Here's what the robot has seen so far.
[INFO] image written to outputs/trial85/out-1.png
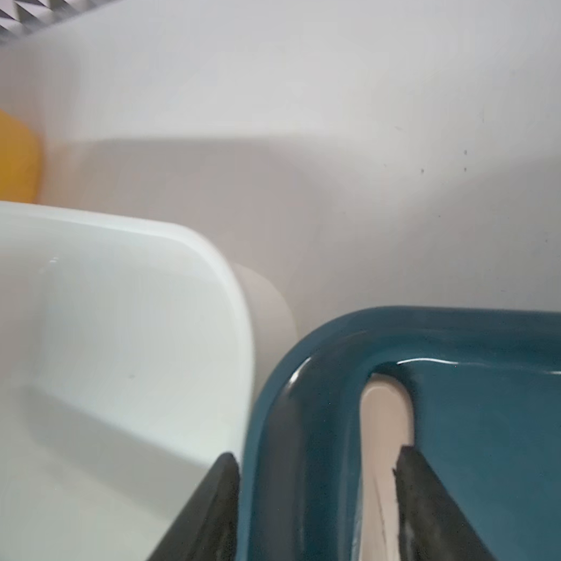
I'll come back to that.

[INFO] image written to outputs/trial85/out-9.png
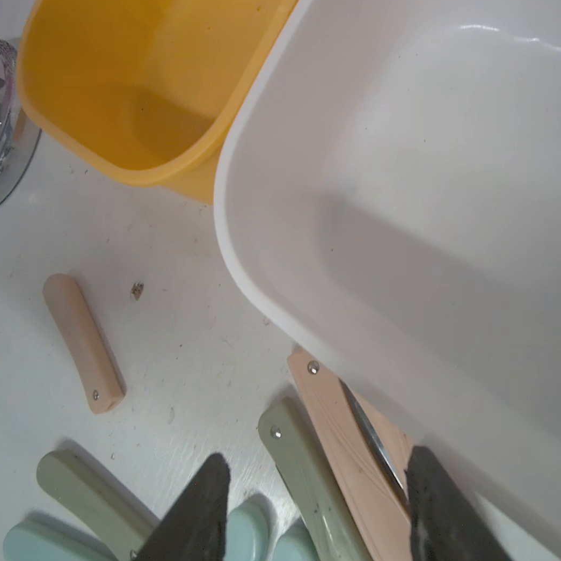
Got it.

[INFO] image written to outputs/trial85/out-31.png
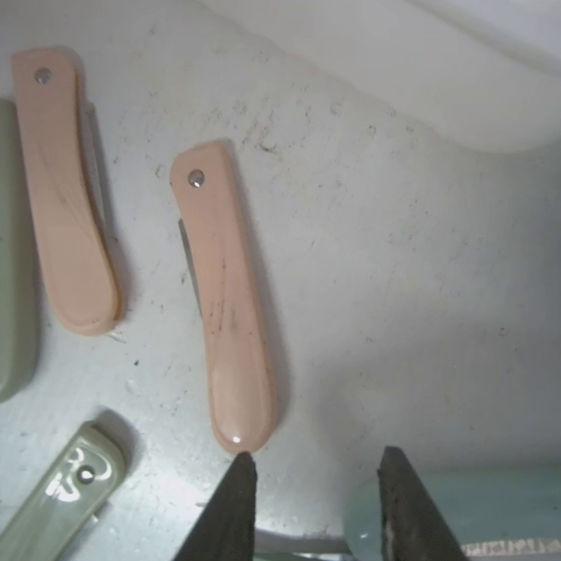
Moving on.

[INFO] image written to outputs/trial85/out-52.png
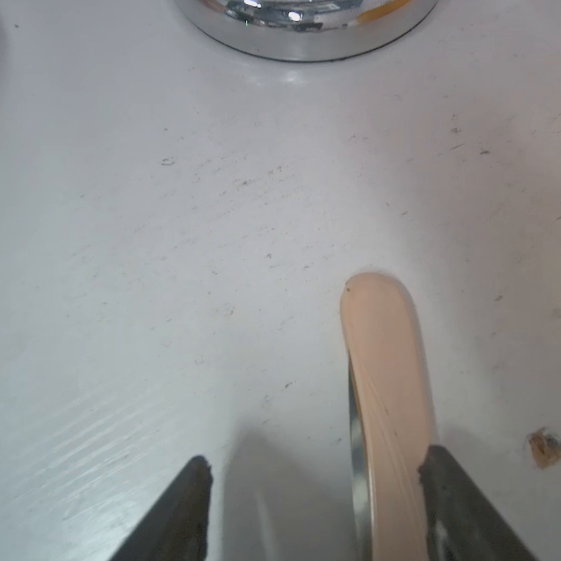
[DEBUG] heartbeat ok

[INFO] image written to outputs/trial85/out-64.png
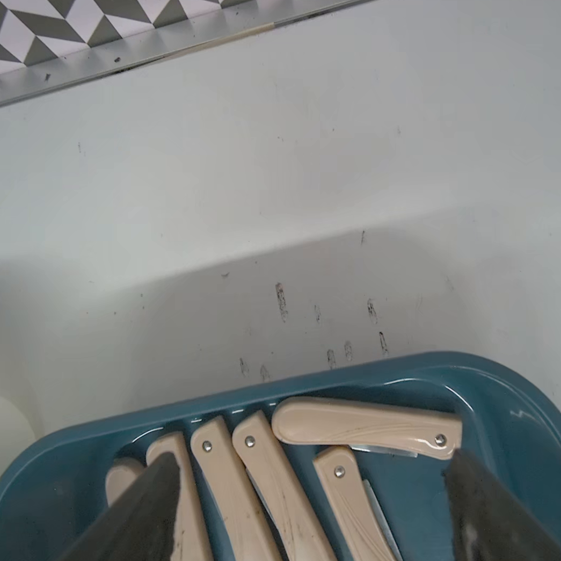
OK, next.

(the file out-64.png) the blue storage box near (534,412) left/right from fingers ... 9.4 centimeters right.
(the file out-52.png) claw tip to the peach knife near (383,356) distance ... 4.0 centimeters.
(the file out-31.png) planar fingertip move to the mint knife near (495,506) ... 6.7 centimeters right; 3.5 centimeters down.
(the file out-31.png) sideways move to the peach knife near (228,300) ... 2.4 centimeters left.
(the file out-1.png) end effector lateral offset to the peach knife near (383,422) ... 3.5 centimeters right.
